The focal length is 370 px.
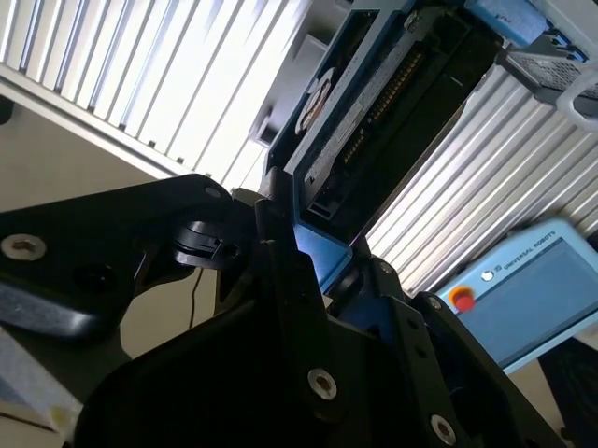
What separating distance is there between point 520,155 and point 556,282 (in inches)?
8.13

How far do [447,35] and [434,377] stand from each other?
96 millimetres

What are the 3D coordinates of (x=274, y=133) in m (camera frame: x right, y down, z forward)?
(-0.030, -0.109, 0.452)

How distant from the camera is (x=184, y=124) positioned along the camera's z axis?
45.8 centimetres

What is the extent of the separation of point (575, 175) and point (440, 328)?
1.684 feet

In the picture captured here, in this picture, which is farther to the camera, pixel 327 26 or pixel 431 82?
pixel 327 26

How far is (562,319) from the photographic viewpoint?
1.878 ft

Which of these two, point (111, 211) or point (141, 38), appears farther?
point (141, 38)

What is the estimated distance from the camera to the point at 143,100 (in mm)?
445

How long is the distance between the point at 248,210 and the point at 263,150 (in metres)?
0.369

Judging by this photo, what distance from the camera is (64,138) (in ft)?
4.206

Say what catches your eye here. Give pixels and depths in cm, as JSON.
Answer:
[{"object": "teach pendant", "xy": [523, 299], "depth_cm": 54.9}]

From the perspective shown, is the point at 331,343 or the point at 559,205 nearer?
the point at 331,343

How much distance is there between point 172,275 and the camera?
0.097 metres

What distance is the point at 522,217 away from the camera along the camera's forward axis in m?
0.521

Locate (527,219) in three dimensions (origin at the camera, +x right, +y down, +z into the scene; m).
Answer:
(0.327, -0.005, 0.523)

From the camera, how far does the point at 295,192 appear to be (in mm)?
140

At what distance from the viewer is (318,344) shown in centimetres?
7.3
